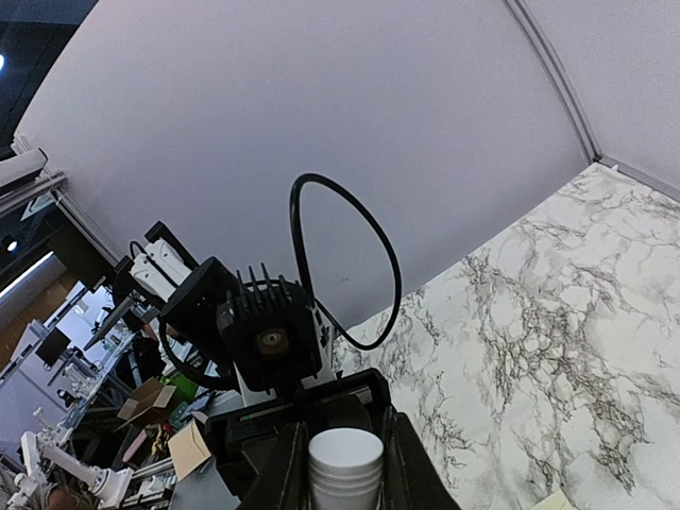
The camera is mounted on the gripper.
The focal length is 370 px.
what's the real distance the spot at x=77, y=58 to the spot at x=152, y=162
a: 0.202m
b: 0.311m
b
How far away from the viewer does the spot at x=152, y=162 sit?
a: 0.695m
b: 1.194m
a
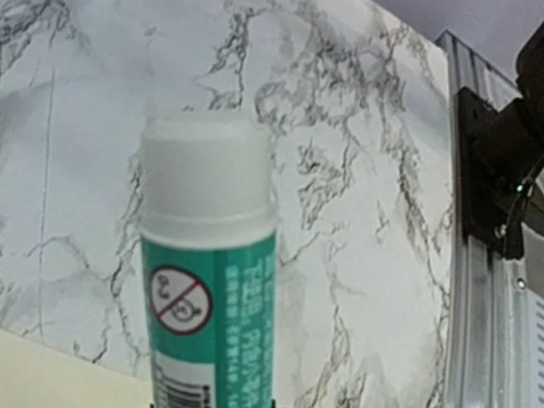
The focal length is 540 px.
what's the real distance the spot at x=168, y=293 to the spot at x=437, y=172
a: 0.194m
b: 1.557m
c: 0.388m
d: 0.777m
c
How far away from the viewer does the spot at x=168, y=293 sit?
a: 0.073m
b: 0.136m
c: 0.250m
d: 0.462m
a
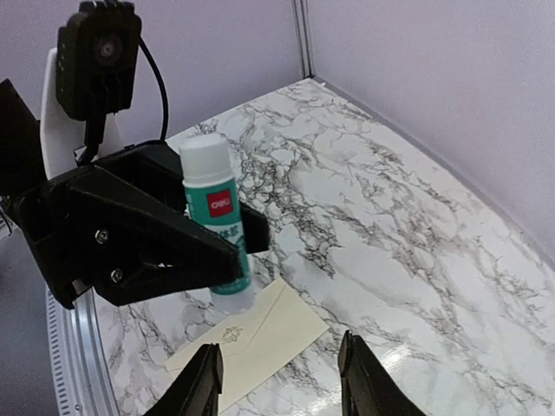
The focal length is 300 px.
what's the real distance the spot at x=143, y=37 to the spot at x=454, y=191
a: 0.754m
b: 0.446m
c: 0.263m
a
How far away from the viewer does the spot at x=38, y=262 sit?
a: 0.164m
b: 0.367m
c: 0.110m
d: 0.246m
c
